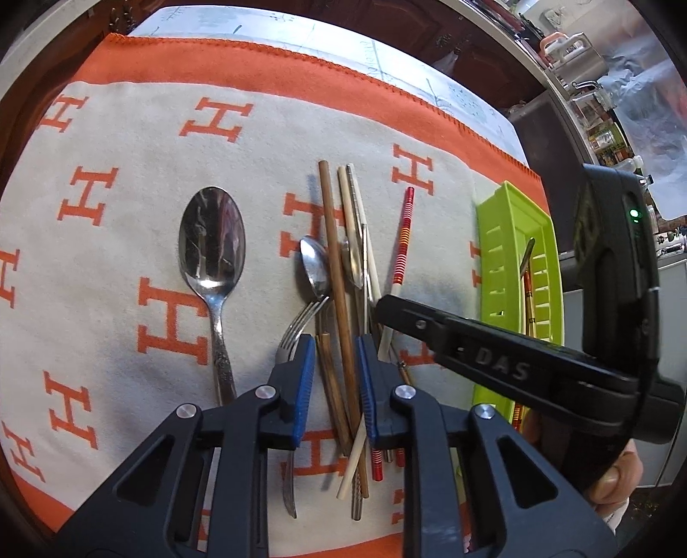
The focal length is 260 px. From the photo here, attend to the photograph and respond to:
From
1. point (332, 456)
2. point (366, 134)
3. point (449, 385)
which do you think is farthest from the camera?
point (366, 134)

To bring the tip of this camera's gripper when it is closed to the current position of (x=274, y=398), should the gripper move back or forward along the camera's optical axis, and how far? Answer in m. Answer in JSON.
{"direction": "back", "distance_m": 0.057}

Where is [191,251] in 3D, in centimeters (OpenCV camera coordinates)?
(-7.7, -1.0, 12.5)

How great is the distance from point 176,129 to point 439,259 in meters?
0.23

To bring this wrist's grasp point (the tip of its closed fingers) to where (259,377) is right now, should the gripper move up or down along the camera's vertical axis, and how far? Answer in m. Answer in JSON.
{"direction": "down", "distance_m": 0.027}

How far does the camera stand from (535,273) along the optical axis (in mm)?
252

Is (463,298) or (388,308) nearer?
(388,308)

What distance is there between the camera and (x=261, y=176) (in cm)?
16.4

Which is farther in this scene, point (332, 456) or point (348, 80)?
point (348, 80)

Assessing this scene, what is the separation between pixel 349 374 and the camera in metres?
0.15

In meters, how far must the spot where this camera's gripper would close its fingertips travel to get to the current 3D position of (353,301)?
0.04

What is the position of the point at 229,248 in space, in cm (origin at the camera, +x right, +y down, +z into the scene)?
(-5.7, -1.1, 13.3)

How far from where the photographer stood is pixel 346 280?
16.4 centimetres

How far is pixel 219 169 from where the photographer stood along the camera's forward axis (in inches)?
6.05

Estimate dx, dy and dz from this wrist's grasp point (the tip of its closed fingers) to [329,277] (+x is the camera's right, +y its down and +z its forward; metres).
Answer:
(-0.004, -0.030, 0.025)

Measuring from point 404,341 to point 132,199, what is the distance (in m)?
0.21

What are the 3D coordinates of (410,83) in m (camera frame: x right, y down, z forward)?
(0.094, -0.238, 0.267)

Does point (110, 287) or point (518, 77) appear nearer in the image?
point (110, 287)

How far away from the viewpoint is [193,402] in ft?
0.40

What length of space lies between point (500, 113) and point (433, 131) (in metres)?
0.81

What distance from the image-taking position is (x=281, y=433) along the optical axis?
0.06m

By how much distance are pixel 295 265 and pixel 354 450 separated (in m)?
0.12

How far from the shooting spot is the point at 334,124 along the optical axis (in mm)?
195

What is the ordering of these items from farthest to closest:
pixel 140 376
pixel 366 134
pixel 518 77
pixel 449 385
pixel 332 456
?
pixel 518 77 → pixel 366 134 → pixel 449 385 → pixel 332 456 → pixel 140 376

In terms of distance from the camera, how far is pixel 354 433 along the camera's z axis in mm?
144

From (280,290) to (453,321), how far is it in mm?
97

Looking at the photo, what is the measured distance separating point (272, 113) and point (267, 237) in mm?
104
